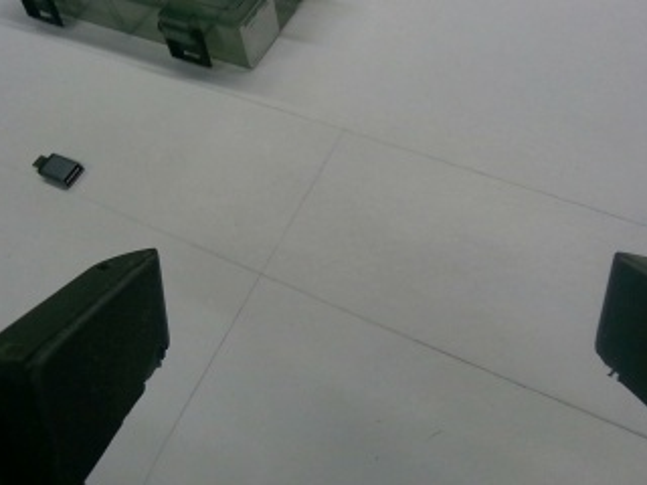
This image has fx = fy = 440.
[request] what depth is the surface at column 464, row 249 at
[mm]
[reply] 204
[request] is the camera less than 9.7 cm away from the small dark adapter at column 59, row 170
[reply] no
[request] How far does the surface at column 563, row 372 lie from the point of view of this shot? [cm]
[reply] 17.6
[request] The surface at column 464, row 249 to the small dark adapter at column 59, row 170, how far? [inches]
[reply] 8.4
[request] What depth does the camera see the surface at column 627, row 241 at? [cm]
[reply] 19.8
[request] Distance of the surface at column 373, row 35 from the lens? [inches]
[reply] 10.7
